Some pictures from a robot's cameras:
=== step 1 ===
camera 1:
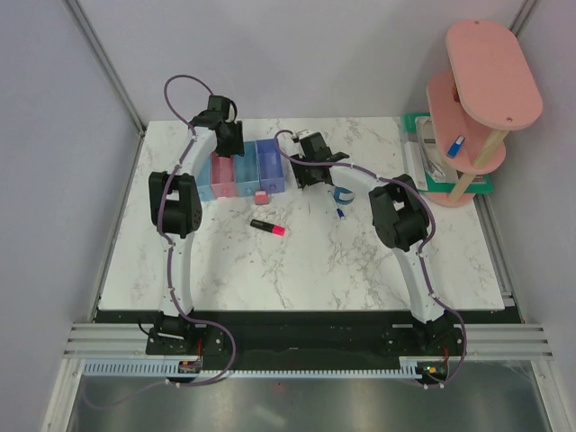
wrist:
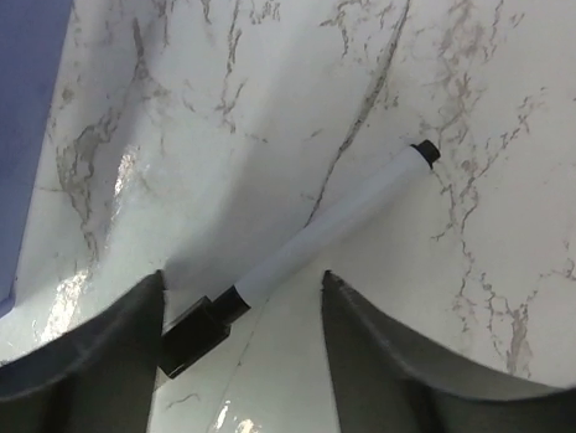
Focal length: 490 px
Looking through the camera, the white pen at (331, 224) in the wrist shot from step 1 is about 6 inches away.
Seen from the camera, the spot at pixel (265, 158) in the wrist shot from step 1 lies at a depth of 6 inches.
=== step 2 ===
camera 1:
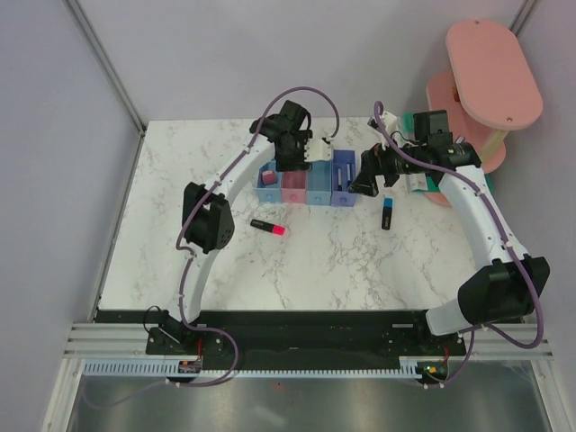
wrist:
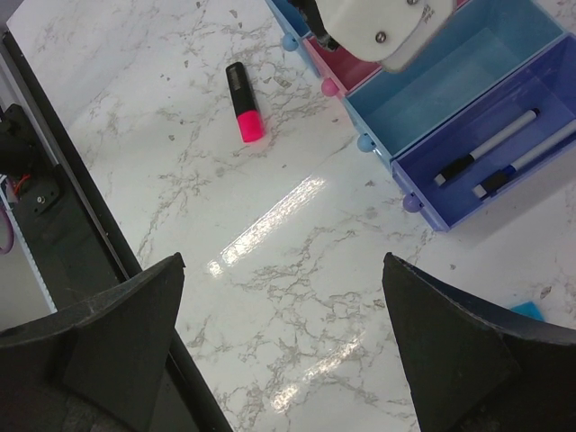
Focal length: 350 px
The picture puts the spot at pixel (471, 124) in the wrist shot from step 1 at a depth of 6 inches.
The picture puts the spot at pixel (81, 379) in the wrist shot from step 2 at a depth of 3 inches.
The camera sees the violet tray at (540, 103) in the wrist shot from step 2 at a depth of 13 inches.
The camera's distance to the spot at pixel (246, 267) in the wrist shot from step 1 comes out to 6 inches.
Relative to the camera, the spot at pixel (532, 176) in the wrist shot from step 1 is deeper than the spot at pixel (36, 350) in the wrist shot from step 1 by 3 inches.
